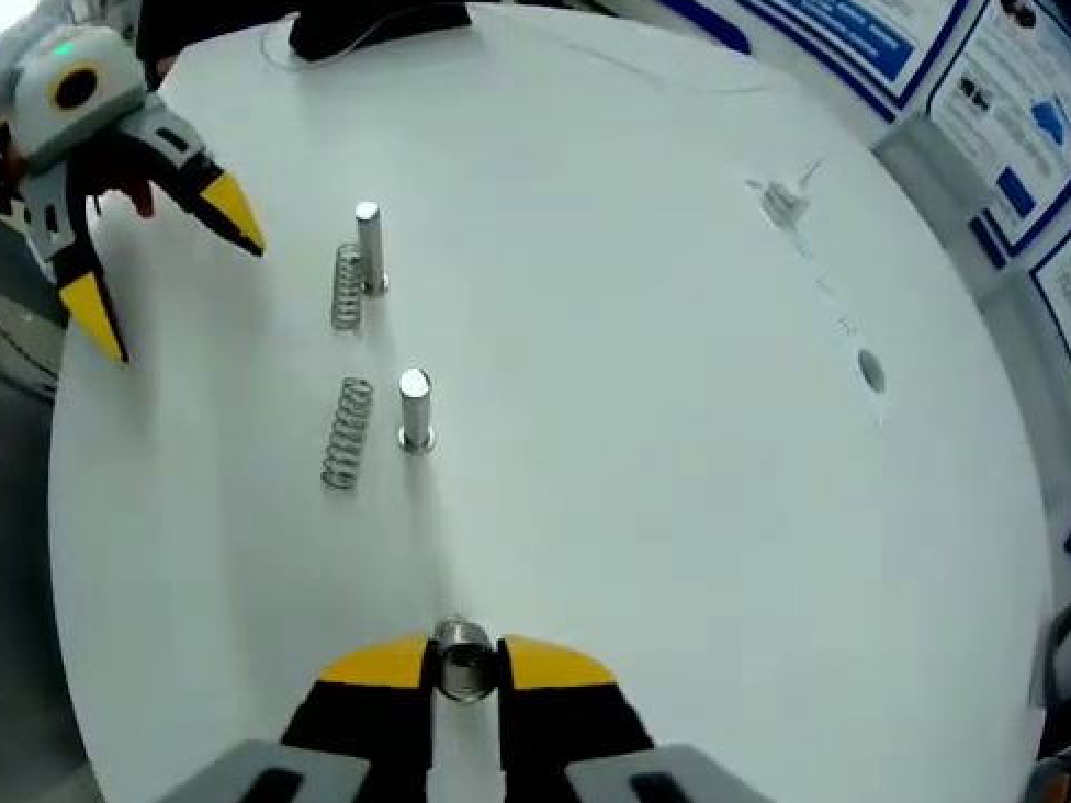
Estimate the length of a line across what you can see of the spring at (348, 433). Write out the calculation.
Physical span ≈ 5.4 cm
Opposite edges: (337, 489), (359, 379)
Span in the image = √((359 - 337)² + (489 - 379)²) = 112 px
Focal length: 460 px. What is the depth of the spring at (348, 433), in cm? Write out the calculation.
Depth = focal length · physical span / span in the image = 460 · 5.4 / 112 = 22.2 cm
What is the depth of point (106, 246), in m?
0.252
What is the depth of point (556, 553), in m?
0.206
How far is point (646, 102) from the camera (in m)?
0.389
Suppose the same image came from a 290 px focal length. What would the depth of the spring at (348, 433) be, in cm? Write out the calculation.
Depth = focal length · physical span / span in the image = 290 · 5.4 / 112 = 14.0 cm
